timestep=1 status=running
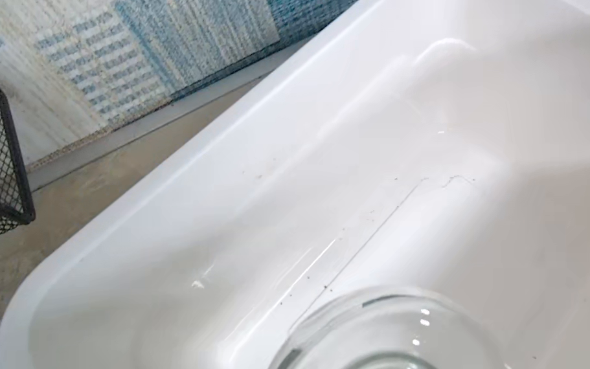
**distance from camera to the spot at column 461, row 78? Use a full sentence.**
In this image, the depth of the spot at column 461, row 78 is roughly 33.4 cm.

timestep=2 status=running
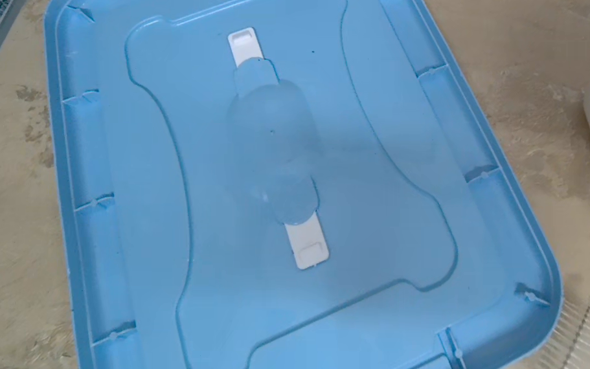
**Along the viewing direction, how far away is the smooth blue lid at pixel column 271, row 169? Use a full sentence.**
The range from the camera to the smooth blue lid at pixel column 271, row 169 is 27.7 cm.

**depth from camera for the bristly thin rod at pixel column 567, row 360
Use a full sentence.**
The depth of the bristly thin rod at pixel column 567, row 360 is 20.6 cm.

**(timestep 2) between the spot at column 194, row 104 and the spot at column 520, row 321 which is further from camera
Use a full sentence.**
Checking the spot at column 194, row 104 against the spot at column 520, row 321, the farther from the camera turns out to be the spot at column 194, row 104.

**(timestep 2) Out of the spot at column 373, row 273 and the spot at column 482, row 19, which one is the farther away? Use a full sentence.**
In terms of distance to the camera, between the spot at column 373, row 273 and the spot at column 482, row 19 the larger belongs to the spot at column 482, row 19.

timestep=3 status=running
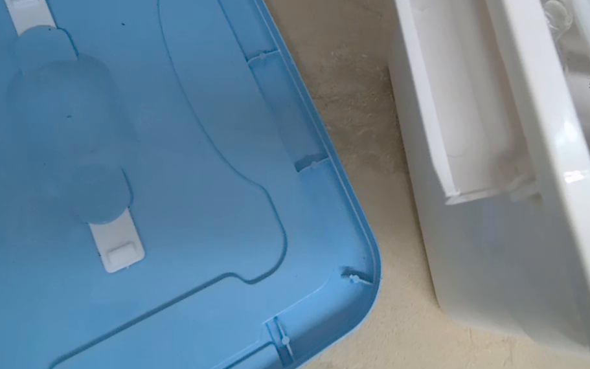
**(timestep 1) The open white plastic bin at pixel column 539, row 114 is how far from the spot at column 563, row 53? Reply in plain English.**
Straight-line distance, the spot at column 563, row 53 to the open white plastic bin at pixel column 539, row 114: 5.6 cm.

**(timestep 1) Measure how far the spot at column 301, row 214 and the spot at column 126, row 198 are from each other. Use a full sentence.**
Measured in 3D, the distance from the spot at column 301, row 214 to the spot at column 126, row 198 is 12.3 cm.

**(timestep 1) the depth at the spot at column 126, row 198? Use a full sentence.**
The distance between the lens and the spot at column 126, row 198 is 23.0 cm.

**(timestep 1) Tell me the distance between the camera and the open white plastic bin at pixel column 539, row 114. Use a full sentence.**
As far as I can tell, the open white plastic bin at pixel column 539, row 114 is 29.2 cm from the camera.

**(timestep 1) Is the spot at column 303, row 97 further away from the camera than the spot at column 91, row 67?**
no

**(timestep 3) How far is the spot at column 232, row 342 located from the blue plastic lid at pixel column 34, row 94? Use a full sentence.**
The 3D distance between the spot at column 232, row 342 and the blue plastic lid at pixel column 34, row 94 comes to 16.6 cm.

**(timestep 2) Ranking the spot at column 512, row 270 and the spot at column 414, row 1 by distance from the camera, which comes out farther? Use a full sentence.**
For the spot at column 512, row 270 versus the spot at column 414, row 1, the deeper object is the spot at column 414, row 1.

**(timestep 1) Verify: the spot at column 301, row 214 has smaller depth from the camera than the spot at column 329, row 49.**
no

